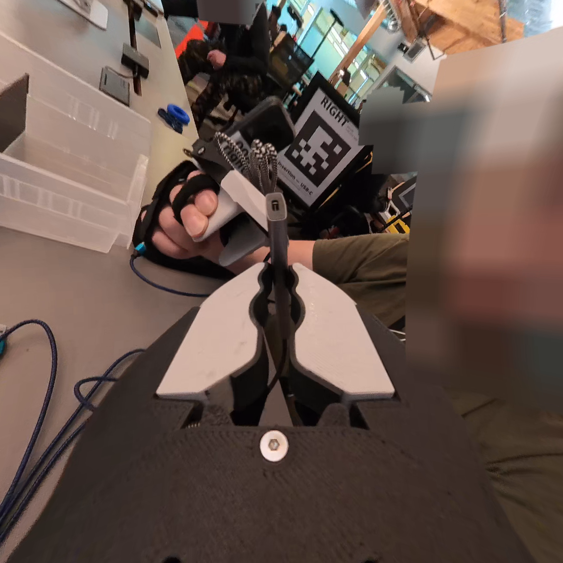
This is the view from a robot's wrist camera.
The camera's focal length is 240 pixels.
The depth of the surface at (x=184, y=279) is 14.6 inches.
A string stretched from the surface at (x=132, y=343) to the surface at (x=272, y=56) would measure 132.7 inches.
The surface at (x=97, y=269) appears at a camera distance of 11.6 inches.
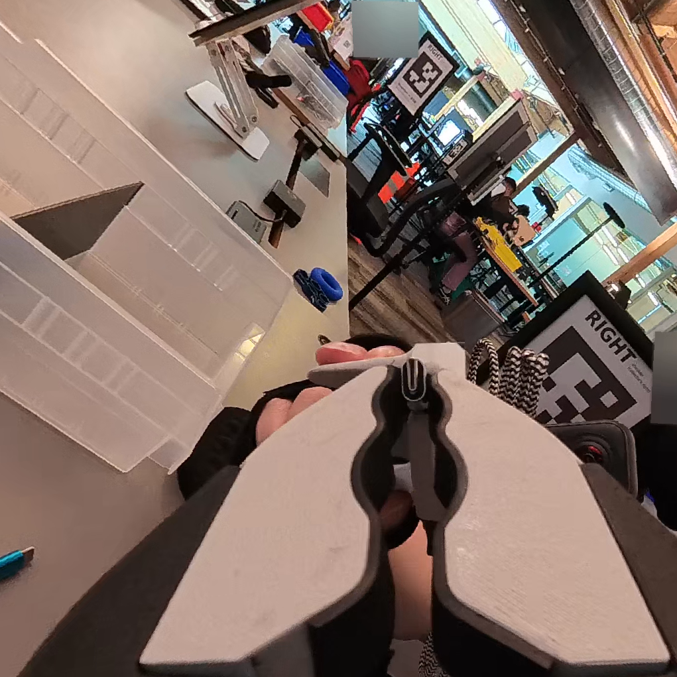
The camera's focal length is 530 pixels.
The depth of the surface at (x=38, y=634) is 10.0 inches.
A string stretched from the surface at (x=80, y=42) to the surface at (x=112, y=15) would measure 10.3 inches.
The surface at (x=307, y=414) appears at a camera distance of 4.3 inches.
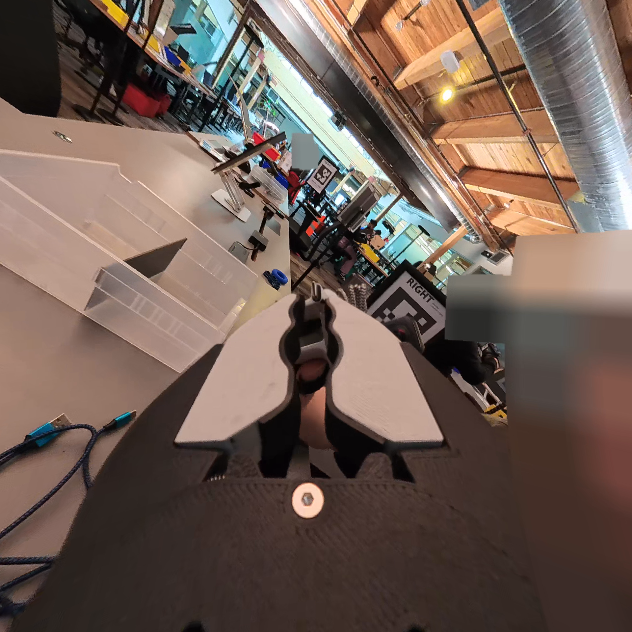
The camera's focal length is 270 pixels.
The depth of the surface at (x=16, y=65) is 26.4 inches.
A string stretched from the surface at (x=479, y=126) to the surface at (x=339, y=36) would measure 109.7 inches.
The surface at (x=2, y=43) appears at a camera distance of 24.6 inches.
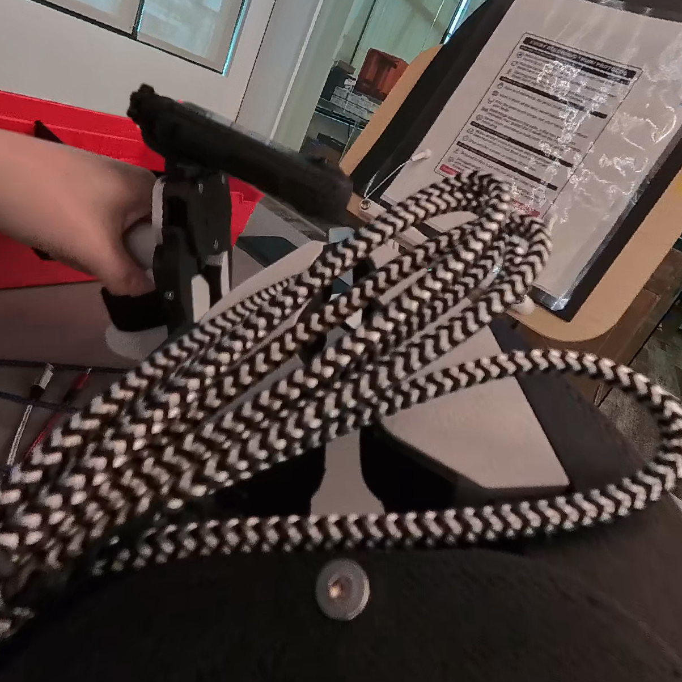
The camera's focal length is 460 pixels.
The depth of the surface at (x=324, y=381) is 2.8 inches.
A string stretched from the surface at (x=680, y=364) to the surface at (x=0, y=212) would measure 220.2 inches.
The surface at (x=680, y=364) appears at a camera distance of 179.1 inches.
